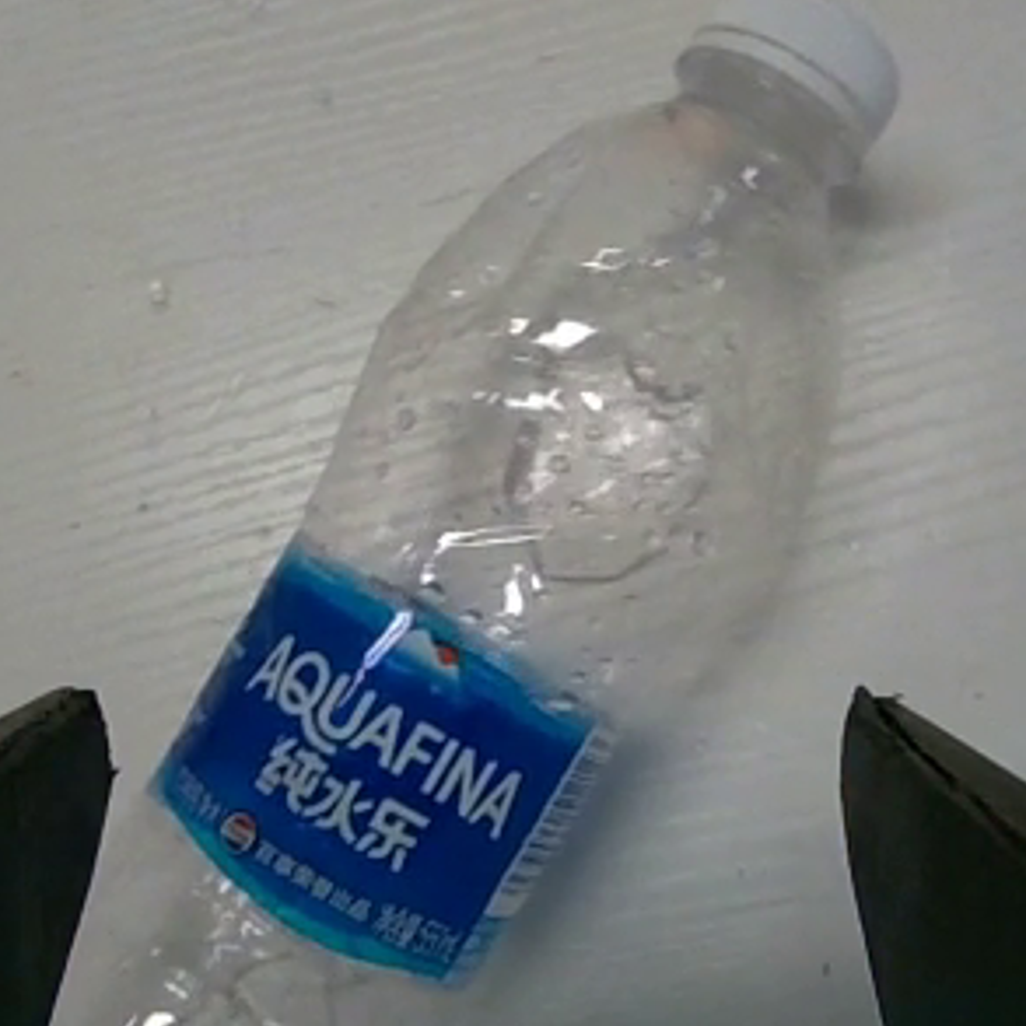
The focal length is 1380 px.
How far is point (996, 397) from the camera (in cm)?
22.9
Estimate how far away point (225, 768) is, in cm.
18.3
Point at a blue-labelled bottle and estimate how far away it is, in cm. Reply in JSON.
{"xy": [565, 488], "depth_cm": 18.3}
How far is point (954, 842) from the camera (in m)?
0.11
